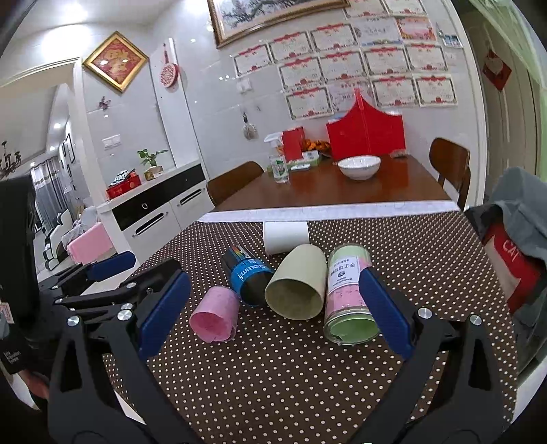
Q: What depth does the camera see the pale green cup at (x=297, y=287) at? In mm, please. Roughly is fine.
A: 300
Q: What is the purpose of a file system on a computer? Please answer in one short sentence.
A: A file system organises how data is stored and retrieved on a storage device.
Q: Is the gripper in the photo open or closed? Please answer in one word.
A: Open
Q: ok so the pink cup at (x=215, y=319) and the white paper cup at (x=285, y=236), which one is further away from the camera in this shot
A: white paper cup
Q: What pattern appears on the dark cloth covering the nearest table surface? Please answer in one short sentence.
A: The dark cloth has a pattern of small, light-coloured dots.
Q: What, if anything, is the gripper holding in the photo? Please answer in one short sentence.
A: The gripper is not holding anything.
